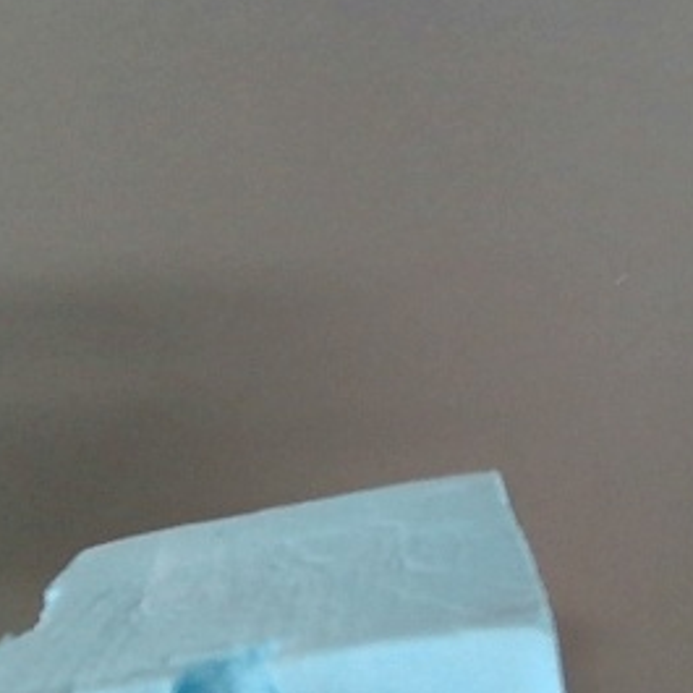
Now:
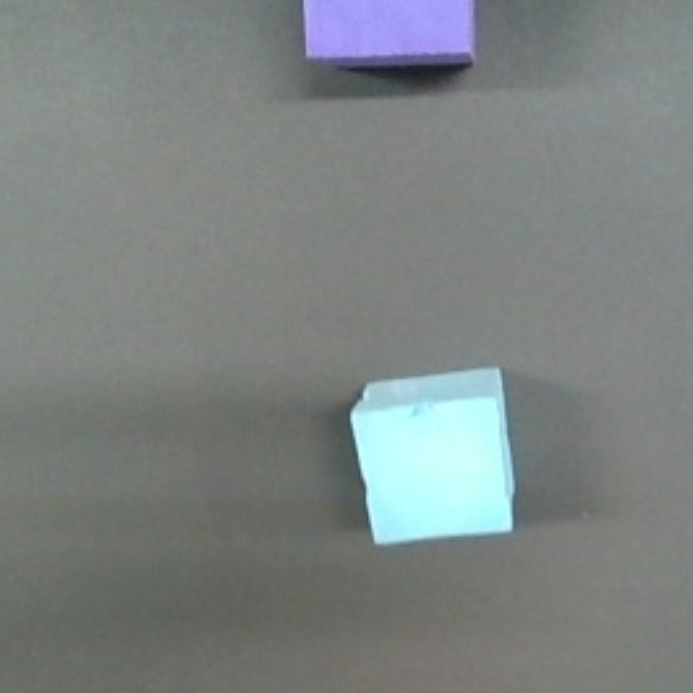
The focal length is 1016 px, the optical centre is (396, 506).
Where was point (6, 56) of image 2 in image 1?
out of view
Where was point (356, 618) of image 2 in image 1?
[356, 410]
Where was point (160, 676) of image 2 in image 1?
[124, 491]
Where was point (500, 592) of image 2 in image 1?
[525, 372]
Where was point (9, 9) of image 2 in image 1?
out of view
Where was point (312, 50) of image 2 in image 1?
out of view
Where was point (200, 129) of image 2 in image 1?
out of view
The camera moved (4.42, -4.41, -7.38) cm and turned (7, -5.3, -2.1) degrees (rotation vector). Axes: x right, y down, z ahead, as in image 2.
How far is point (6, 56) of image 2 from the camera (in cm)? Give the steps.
Same point in image 1: out of view, so can't triangulate
Estimated depth ≈ 44.2 cm
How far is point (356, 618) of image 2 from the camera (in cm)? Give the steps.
Same point in image 1: (356, 410)
Lens distortion: small
Corrected for the turn = (356, 410) rotated by (-7, 5.3, 2.1) degrees = (451, 535)
Shift in x = 451 - 356 = 95 px
Pixels from centre = 451 - 396 = 55 px
Depth = (focal length * move right - pixels from centre * move ahead) / shift = (1016 * 4.42 - 55 * (-7.38)) / 95 = (4490.72 - (-405.9)) / 95 = 4896.62 / 95 = 51.5 cm
